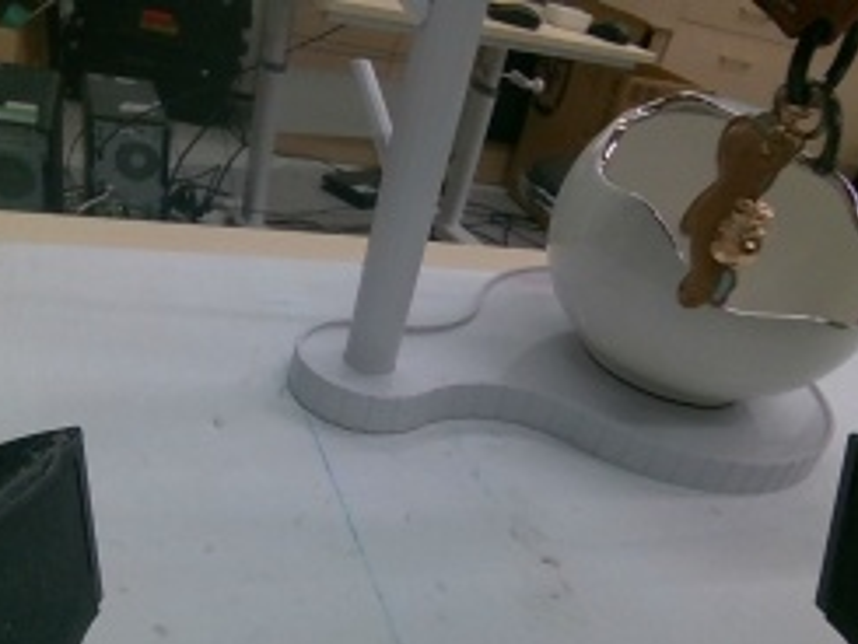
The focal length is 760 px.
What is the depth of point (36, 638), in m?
0.076
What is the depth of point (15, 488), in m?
0.074
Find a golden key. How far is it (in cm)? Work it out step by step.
Pixel: (723, 218)
Endpoints: (710, 187), (770, 217)
Span in the image = sqrt((770 - 710)^2 + (217 - 187)^2) = 67 px
Actual span: about 2.1 cm
Depth = focal length * actual span / span in the image = 760 * 2.1 / 67 = 23.8 cm
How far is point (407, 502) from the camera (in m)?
0.256
